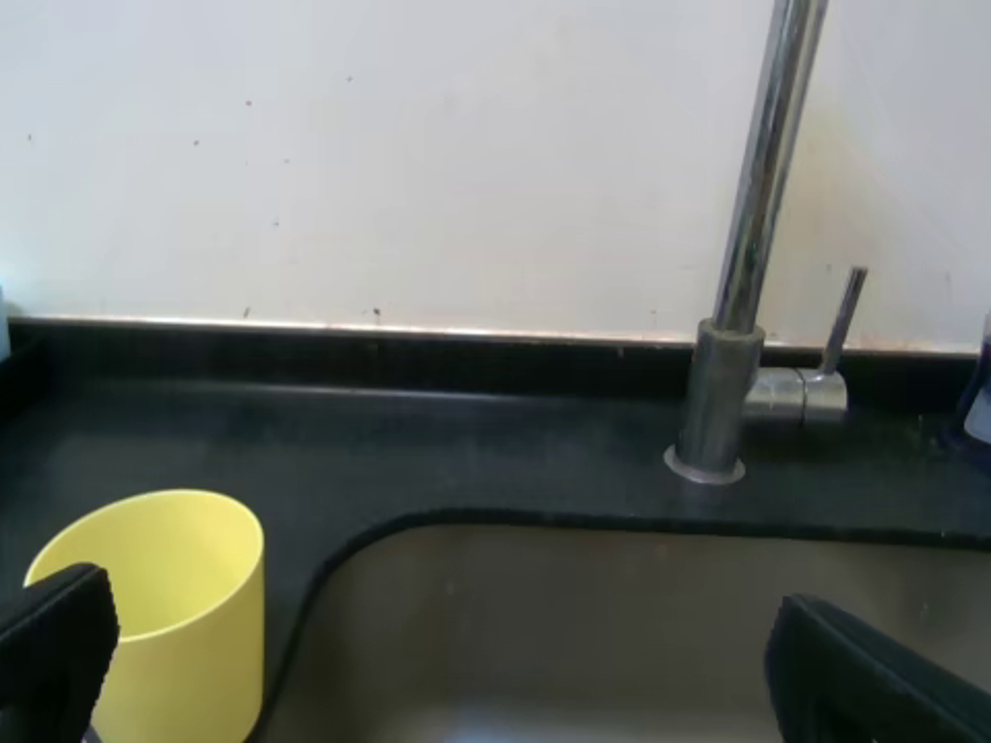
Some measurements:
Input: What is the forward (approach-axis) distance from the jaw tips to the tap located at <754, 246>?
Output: Around 12.1 inches.
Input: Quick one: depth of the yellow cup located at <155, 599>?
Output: Around 10.6 inches.
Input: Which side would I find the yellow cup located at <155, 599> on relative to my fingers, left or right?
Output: Left.
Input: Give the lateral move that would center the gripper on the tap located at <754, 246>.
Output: 6.8 inches right.
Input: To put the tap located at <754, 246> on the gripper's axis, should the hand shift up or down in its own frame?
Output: Down.
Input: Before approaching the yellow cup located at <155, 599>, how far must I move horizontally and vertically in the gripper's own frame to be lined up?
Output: 4.6 inches left and 5.1 inches down.
